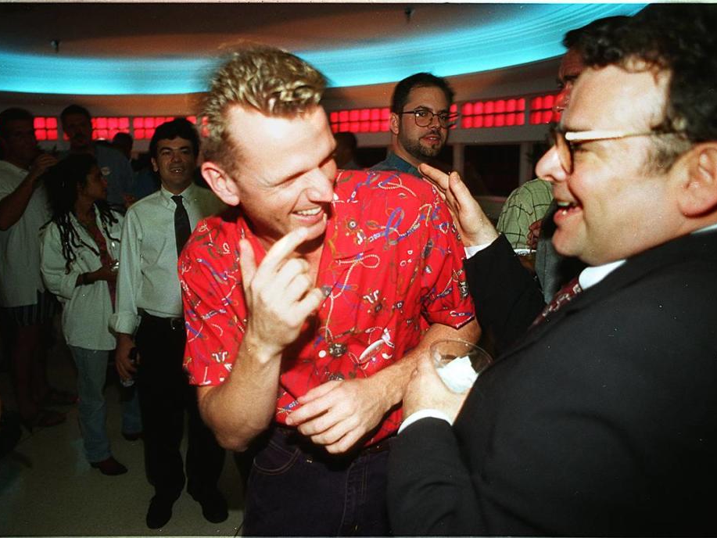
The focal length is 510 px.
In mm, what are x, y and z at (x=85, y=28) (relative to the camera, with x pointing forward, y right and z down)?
(6214, -3325, -2929)

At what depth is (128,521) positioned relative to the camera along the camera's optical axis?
2.35 m

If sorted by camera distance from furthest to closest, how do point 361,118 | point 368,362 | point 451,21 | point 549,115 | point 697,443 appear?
point 361,118 > point 549,115 > point 451,21 > point 368,362 > point 697,443

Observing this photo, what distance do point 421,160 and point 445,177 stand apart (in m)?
1.21

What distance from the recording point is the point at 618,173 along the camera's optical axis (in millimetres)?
829

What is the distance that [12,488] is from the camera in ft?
8.38

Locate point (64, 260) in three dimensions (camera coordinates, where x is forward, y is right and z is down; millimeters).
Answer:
(2584, -1490, -46)

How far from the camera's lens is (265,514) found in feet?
4.45

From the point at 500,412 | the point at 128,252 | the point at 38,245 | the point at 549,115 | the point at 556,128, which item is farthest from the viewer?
the point at 549,115

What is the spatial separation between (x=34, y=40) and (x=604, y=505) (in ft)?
27.2

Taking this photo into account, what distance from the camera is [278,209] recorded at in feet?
3.90

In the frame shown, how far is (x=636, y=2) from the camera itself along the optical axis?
1.11 metres

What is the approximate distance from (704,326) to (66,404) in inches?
146

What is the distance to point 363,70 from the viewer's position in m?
8.02

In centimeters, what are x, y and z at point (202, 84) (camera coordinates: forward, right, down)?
(122, -37, -44)

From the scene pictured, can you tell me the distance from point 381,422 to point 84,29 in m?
6.85

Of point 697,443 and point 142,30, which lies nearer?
point 697,443

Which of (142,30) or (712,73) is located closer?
(712,73)

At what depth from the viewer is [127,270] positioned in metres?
2.33

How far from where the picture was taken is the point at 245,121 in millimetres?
1141

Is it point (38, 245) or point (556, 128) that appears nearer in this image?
point (556, 128)

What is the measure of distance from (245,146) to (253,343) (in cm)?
45

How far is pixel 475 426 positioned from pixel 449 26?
5.98 m
